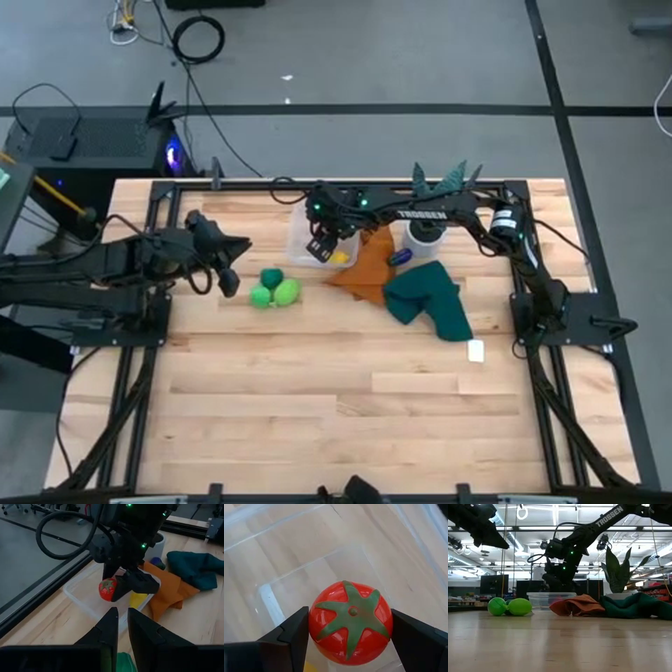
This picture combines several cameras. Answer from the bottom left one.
**Question:** What is the fingertip distance to the tupperware at (83, 595)? [mm]
**Answer:** 309

